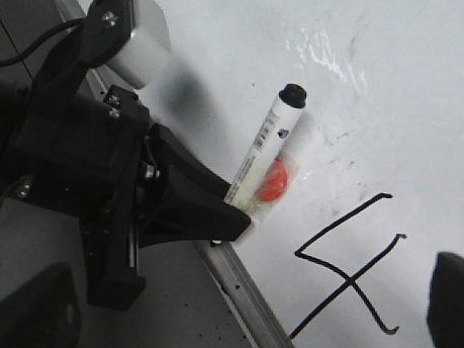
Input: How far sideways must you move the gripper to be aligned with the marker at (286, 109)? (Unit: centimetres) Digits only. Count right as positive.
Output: +1.8
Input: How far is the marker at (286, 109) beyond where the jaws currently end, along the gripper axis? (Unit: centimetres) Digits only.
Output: 15.9
